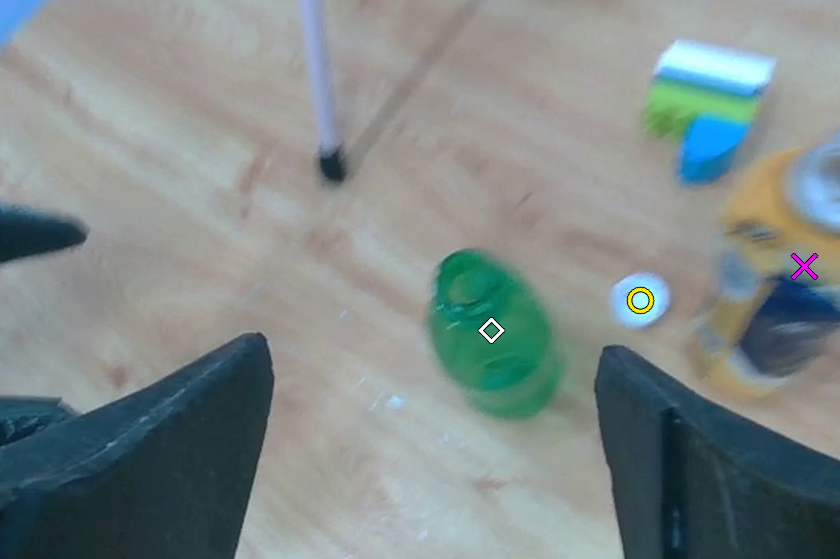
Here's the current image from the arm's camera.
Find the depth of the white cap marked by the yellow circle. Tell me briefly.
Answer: I'd say 41.0 cm.
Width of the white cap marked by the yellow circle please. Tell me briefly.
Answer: Around 3.4 cm across.
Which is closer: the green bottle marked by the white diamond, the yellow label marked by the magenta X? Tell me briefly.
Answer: The closer one is the yellow label.
